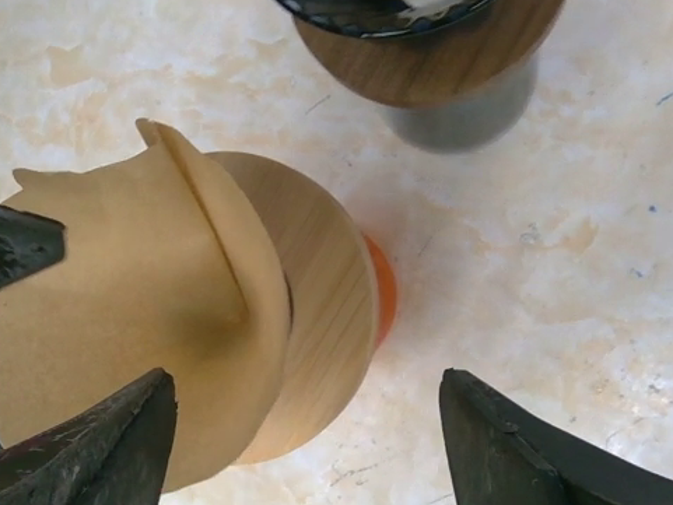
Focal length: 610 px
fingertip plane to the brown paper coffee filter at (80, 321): 0.038 m
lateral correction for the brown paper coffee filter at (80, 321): left
